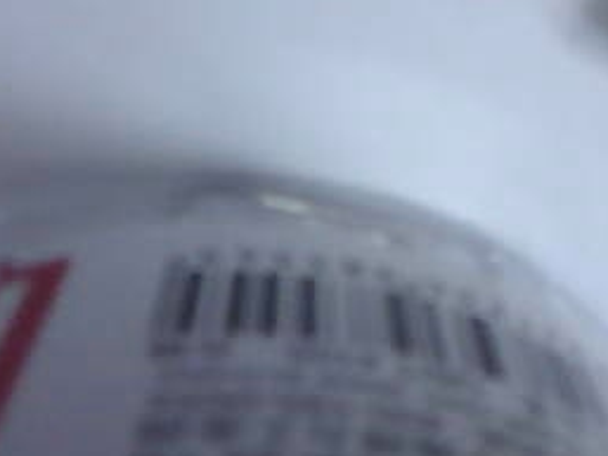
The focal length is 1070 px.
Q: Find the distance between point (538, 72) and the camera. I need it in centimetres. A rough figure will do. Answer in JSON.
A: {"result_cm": 9}
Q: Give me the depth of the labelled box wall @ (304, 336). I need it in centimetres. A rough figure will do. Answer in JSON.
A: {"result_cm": 7}
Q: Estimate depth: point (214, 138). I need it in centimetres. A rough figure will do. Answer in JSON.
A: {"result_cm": 9}
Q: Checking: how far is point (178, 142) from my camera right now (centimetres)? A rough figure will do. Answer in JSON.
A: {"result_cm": 9}
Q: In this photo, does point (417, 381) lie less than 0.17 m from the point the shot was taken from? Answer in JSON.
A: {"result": true}
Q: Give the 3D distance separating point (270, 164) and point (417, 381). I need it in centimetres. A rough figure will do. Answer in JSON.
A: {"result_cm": 3}
